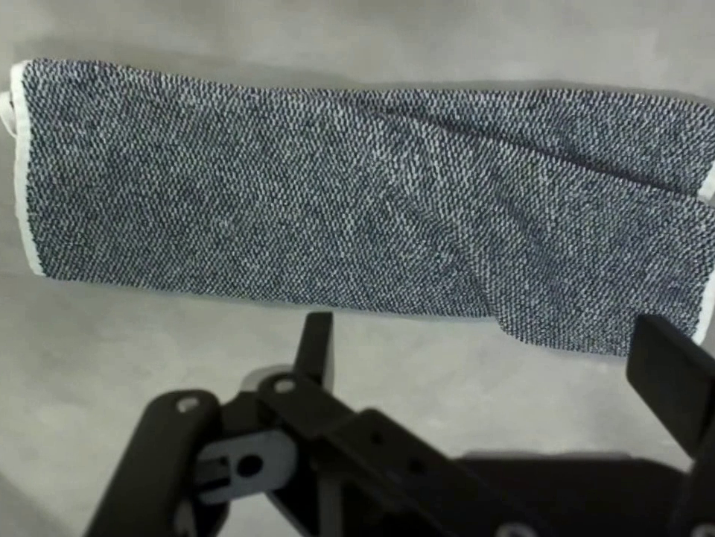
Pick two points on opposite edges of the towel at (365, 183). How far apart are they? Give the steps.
Real size ≈ 13.5 cm
Endpoints: (357, 308), (372, 90)
Size in pixels = sqrt((372 - 357)^2 + (308 - 90)^2) = 219 px
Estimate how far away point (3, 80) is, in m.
0.329
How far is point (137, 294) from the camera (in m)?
0.390
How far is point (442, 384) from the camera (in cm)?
41.0
